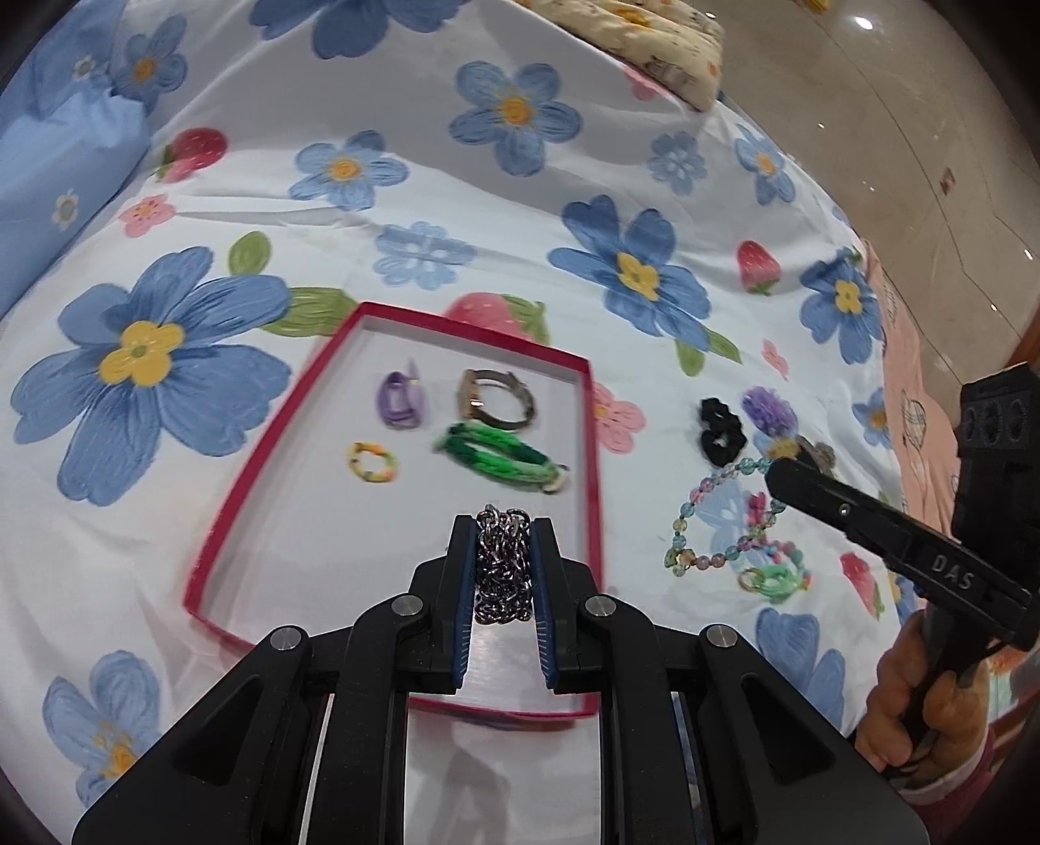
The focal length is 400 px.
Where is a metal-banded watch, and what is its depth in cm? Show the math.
Location: (471, 406)
Edges: (457, 395), (535, 404)
Apparent size = sqrt((535 - 457)**2 + (404 - 395)**2) = 79 px
True size ~ 6.4 cm
Distance from the camera = focal length * true size / apparent size = 400 * 6.4 / 79 = 32.4 cm
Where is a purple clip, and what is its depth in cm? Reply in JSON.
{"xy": [402, 400], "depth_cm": 28.7}
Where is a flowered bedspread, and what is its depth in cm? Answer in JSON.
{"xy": [460, 160], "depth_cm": 43.4}
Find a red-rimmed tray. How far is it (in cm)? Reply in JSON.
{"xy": [305, 544], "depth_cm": 20.5}
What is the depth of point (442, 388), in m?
0.320
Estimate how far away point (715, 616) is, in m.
0.243
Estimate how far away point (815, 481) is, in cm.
12.8
